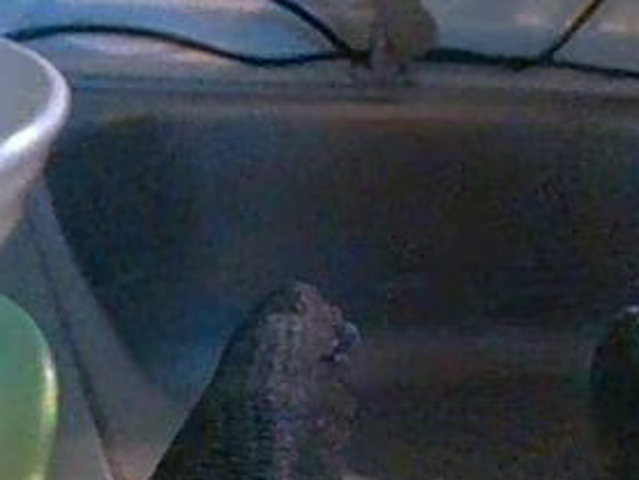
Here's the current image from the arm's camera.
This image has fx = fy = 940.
Camera distance of the spot at (x=469, y=31)? Answer in millimetres. about 676 mm
depth check: the spot at (x=118, y=414) beyond the spot at (x=74, y=1)? no
The spot at (x=386, y=38): how much farther than the spot at (x=123, y=418)? Answer in millimetres. about 357 mm
Estimate the camera's range to the spot at (x=259, y=365). Answer in millimetres. about 86 mm
How far is the spot at (x=123, y=418) located from the spot at (x=169, y=58)? Answer in millimetres. about 388 mm
What's the camera's distance to the spot at (x=169, y=58)? Answer in millimetres. about 584 mm
How far off is the spot at (x=118, y=414) from the spot at (x=386, y=38)? Answer in millimetres. about 404 mm
